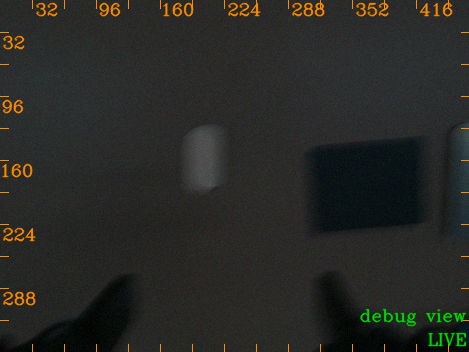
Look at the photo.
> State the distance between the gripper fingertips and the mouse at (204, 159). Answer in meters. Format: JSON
{"value_m": 0.391}
